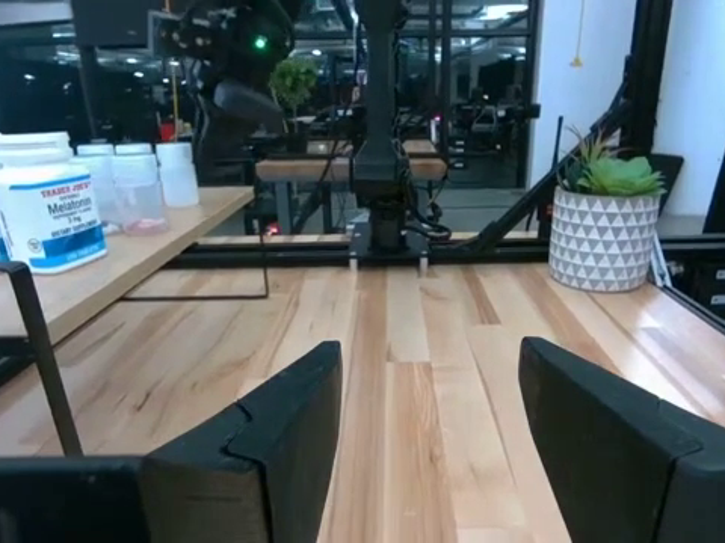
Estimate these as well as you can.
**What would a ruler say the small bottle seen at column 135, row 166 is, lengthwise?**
My estimate is 6.1 cm.

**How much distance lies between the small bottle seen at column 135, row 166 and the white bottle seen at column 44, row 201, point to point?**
I'd say 9.7 cm.

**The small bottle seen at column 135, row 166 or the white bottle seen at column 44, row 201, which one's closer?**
The white bottle is the nearer one.

